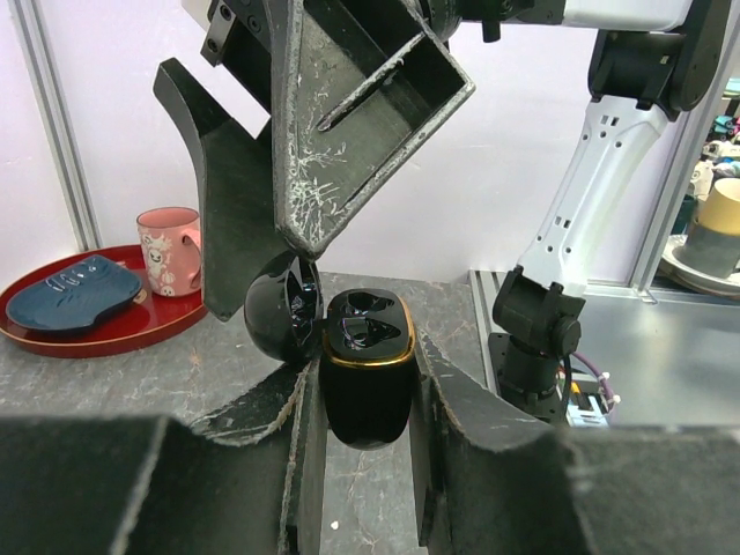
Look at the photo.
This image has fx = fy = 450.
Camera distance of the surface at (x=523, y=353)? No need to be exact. 20 inches
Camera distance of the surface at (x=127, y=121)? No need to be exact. 30 inches
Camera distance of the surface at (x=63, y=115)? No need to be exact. 30 inches
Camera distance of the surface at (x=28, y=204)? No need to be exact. 29 inches
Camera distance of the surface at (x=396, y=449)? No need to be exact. 18 inches
